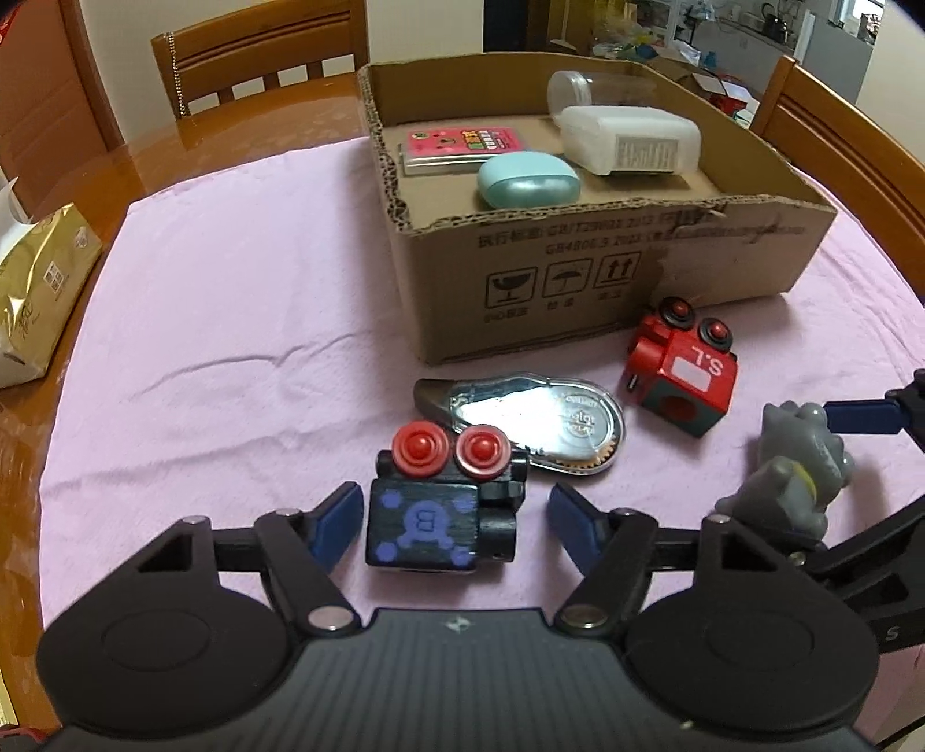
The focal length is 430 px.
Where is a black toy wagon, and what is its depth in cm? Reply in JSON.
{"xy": [441, 514], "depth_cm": 12.6}
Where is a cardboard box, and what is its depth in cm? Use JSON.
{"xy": [607, 271], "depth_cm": 16.5}
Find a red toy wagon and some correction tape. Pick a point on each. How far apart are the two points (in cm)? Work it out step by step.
Red toy wagon: pixel (683, 370), depth ≈ 16.0 cm
Correction tape: pixel (537, 425), depth ≈ 16.4 cm
Gap in the image plane ≈ 6.6 cm
Depth gap = 16.4 - 16.0 = 0.4 cm
Total distance = √(gap in the image plane² + depth gap²) = √(6.6² + 0.4²) = 6.6 cm
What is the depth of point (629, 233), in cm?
14.8
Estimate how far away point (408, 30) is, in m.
1.416
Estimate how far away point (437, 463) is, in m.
0.134
